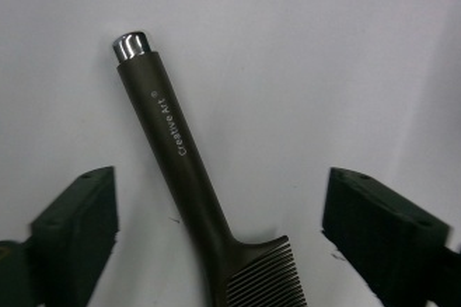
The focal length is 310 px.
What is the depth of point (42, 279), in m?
0.066
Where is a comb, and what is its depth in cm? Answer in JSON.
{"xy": [257, 302], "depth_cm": 14.9}
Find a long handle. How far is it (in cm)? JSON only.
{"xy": [143, 76], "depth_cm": 12.3}
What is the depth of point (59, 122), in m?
0.138
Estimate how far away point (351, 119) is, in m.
0.162
